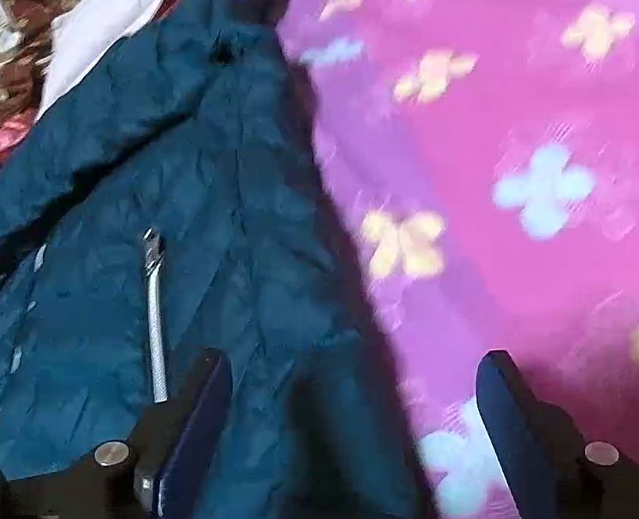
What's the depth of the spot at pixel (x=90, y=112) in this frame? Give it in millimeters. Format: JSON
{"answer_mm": 368}
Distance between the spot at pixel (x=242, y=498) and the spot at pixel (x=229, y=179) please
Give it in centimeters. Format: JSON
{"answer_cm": 15.8}
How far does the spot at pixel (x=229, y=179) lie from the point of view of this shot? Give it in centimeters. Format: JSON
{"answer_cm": 24.5}
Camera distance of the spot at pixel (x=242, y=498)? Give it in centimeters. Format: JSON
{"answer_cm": 15.0}
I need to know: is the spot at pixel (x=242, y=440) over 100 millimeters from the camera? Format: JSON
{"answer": true}
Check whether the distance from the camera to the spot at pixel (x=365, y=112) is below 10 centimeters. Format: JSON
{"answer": false}
